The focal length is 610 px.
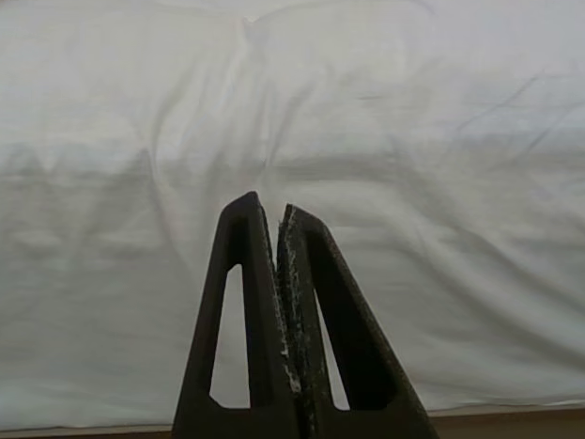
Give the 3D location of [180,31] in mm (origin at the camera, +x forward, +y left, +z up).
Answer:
(400, 75, 123)

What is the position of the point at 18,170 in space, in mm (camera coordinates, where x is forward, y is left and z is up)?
(342, 160, 29)

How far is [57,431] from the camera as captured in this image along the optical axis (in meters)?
0.442

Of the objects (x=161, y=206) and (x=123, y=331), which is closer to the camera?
(x=161, y=206)

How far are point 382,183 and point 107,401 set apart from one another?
0.256 m

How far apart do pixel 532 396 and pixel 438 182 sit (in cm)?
21.2

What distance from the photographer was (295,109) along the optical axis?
0.360 meters

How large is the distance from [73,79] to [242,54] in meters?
0.105

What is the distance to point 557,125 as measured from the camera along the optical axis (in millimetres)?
373

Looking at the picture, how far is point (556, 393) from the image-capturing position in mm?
478

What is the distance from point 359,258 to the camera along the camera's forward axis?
38.7 cm

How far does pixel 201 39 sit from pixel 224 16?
38 millimetres

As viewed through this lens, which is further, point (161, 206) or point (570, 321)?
point (570, 321)

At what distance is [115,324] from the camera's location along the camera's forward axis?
400mm

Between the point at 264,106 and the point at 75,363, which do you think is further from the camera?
the point at 75,363

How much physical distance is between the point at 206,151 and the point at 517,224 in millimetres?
193

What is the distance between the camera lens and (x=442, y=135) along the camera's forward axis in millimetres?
364

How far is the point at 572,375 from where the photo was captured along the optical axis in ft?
1.514

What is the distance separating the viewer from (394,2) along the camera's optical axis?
43.4cm

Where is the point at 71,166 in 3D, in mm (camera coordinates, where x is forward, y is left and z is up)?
(343, 128, 31)

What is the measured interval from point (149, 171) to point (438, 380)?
0.262 metres
